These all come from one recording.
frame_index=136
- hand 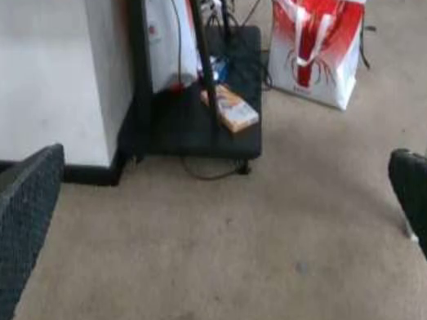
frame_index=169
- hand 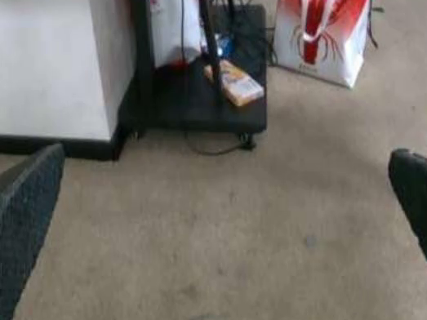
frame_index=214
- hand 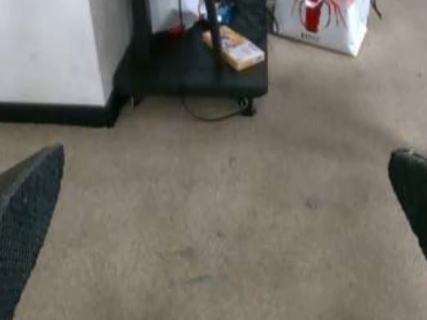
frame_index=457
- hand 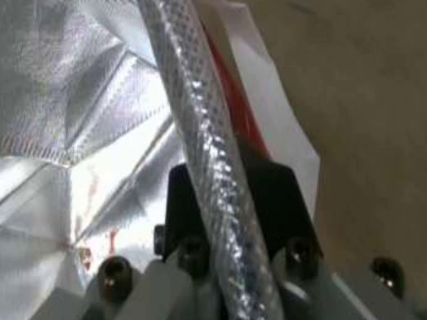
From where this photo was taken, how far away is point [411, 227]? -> 0.44m
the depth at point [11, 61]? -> 0.22m
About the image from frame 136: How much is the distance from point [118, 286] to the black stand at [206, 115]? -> 0.47m
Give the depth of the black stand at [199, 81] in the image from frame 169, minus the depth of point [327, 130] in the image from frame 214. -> 0.17m
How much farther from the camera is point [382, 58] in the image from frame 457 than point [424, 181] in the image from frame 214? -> 0.45m
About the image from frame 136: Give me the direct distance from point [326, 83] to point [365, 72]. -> 0.29m
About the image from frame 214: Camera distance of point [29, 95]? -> 1.02m
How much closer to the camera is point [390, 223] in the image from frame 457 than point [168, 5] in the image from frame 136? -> 0.66m
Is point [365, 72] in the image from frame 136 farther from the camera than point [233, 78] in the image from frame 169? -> yes
